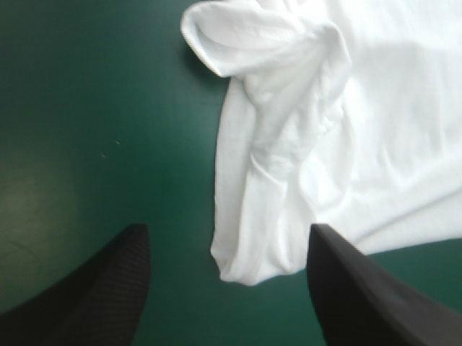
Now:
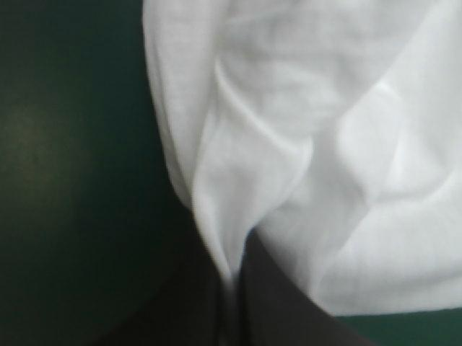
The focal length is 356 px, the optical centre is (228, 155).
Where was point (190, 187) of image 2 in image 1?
[239, 204]
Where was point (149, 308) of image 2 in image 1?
on the gripper
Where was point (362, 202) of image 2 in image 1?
[308, 208]
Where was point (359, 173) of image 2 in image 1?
[306, 195]
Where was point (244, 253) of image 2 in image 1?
on the gripper
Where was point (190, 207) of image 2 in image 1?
[239, 214]
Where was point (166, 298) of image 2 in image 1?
on the gripper
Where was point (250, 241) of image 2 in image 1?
on the gripper
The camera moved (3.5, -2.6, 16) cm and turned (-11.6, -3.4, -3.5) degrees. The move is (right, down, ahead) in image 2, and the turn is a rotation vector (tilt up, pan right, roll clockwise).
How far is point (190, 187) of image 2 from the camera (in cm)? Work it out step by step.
Same point in image 1: (239, 204)
Lens distortion: small
With the camera's turn undone = (239, 204) rotated by (11.6, 3.4, 3.5) degrees = (259, 133)
Shift in x = 259 - 190 = 69 px
Pixels from centre = 259 - 228 = 31 px
Depth = (focal length * move right - pixels from centre * move ahead) / shift = (356 * 3.5 - 31 * 16) / 69 = (1246 - 496) / 69 = 750 / 69 = 10.9 cm
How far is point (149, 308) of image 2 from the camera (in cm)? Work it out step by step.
Same point in image 1: it moves with the camera, so can't triangulate
Depth by eye ≈ 7.0 cm
